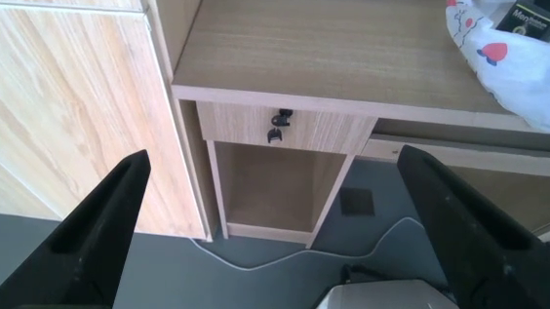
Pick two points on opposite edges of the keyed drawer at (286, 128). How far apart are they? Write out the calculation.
Actual size ≈ 28.6 cm
Edges: (200, 120), (368, 136)
Size in the image = √((368 − 200)² + (136 − 120)²) = 169 px
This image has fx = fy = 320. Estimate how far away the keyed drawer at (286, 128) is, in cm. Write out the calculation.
Distance = focal length × actual size ÷ size in the image = 320 × 28.6 ÷ 169 = 54.2 cm
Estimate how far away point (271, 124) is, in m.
0.540
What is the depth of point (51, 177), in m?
0.762
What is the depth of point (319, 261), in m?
1.045
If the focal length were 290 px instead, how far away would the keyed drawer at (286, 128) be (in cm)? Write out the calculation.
Distance = focal length × actual size ÷ size in the image = 290 × 28.6 ÷ 169 = 49.1 cm
